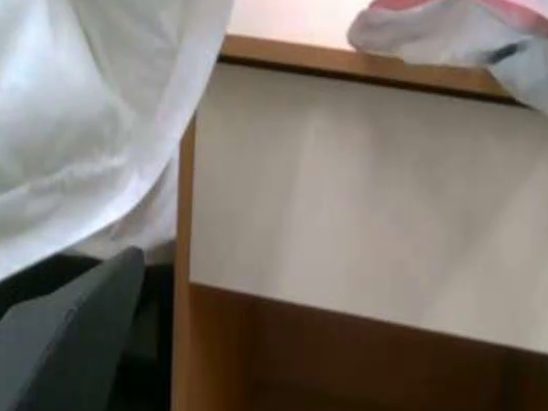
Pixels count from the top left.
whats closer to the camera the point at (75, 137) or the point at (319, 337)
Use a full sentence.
Weighing the point at (75, 137) against the point at (319, 337) for camera distance, the nearer is the point at (75, 137).
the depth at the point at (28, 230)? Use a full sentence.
In camera coordinates, the point at (28, 230) has a depth of 10.8 in.
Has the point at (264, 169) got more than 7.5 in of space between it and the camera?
Yep.
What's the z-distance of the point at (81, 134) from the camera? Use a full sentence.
Seen from the camera, the point at (81, 134) lies at a depth of 11.2 in.
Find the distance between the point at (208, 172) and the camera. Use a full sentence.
From where the picture was taken, the point at (208, 172) is about 17.7 in away.
